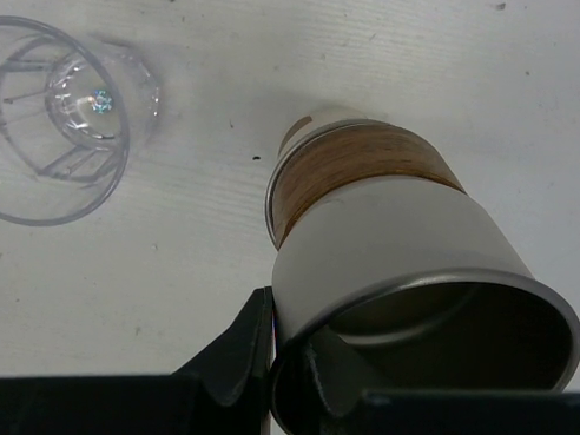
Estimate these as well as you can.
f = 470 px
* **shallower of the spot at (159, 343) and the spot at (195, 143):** the spot at (195, 143)
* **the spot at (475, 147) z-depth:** 0.273 meters
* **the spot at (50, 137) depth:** 0.263 meters
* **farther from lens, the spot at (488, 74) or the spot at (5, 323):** the spot at (5, 323)
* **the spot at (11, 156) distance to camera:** 0.267 meters
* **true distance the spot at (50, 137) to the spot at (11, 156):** 0.028 meters
